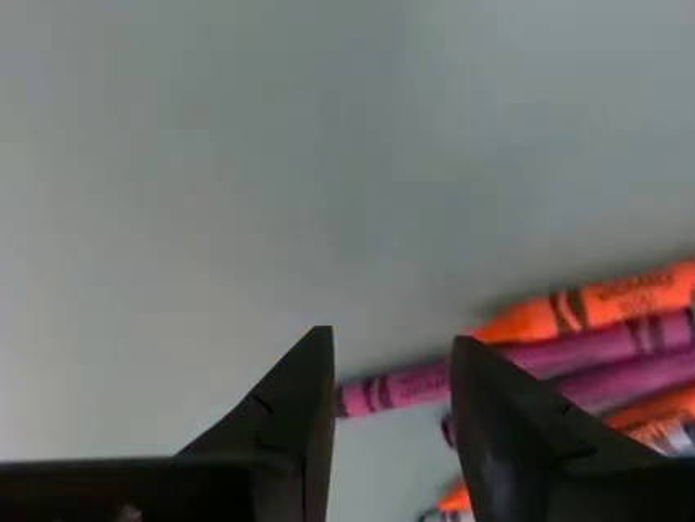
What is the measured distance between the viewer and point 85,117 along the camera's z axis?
0.11m

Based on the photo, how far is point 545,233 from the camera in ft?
0.37

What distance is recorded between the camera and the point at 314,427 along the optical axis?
70mm

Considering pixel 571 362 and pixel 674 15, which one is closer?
pixel 674 15

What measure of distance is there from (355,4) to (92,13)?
0.157 feet

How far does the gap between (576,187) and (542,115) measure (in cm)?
1.7

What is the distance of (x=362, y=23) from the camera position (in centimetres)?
9.4

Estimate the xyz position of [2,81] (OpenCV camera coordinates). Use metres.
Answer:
(-0.069, -0.036, 0.105)

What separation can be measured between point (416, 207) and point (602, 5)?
48 millimetres

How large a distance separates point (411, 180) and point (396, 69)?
0.02 m

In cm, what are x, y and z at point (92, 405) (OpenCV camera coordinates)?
(-7.7, 4.3, 15.8)

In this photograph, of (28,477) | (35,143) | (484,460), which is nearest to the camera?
(28,477)

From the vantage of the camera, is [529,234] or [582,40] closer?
[582,40]

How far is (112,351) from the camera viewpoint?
0.15 meters

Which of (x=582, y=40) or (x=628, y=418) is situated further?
(x=628, y=418)

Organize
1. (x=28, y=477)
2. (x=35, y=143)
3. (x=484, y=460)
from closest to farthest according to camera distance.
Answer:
(x=28, y=477) → (x=484, y=460) → (x=35, y=143)

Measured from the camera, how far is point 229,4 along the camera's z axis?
0.09 metres

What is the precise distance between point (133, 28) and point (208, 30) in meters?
0.01

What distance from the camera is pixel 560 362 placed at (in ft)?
0.39

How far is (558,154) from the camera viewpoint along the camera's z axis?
10.4 centimetres

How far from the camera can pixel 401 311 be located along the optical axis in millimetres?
129

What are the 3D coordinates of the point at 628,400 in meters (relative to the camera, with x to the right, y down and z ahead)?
(0.066, 0.032, 0.123)
